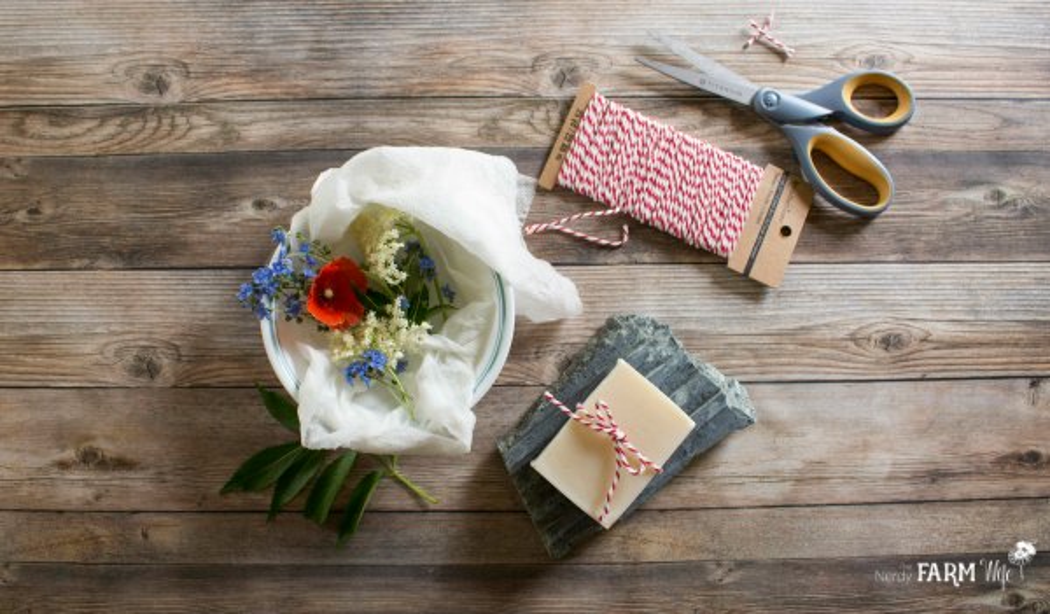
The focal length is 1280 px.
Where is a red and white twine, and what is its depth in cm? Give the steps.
Pixel: (655, 179)
Opposite edges: (567, 151), (749, 209)
Size in the image = sqrt((749 - 567)^2 + (209 - 151)^2) = 191 px
Actual size ≈ 13.9 cm
Distance = focal length * actual size / size in the image = 1280 * 13.9 / 191 = 93.2 cm
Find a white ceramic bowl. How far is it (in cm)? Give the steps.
Pixel: (298, 333)
Opposite edges: (266, 350), (513, 334)
Size in the image = sqrt((513 - 266)^2 + (350 - 334)^2) = 248 px
Actual size ≈ 15.7 cm
Distance = focal length * actual size / size in the image = 1280 * 15.7 / 248 = 81.0 cm
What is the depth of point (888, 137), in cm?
94.6
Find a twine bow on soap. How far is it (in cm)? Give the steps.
Pixel: (615, 436)
Opposite edges: (548, 392), (632, 474)
Size in the image = sqrt((632 - 548)^2 + (474 - 392)^2) = 117 px
Actual size ≈ 8.0 cm
Distance = focal length * actual size / size in the image = 1280 * 8.0 / 117 = 87.5 cm
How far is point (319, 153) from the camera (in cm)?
94.1
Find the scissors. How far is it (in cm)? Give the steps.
Pixel: (809, 118)
Opposite edges: (637, 58), (889, 177)
Size in the image = sqrt((889 - 637)^2 + (177 - 58)^2) = 279 px
Actual size ≈ 20.2 cm
Distance = focal length * actual size / size in the image = 1280 * 20.2 / 279 = 92.7 cm
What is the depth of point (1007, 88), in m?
0.95
